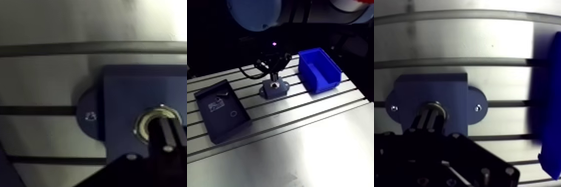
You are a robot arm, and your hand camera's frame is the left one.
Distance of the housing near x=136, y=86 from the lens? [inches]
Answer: 7.2in.
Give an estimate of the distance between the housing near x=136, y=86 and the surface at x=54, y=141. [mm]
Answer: 93mm.
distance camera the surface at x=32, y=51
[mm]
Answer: 210mm.
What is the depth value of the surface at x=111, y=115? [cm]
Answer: 19.2cm.
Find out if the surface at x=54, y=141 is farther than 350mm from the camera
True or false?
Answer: False.
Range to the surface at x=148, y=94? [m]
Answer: 0.185m.
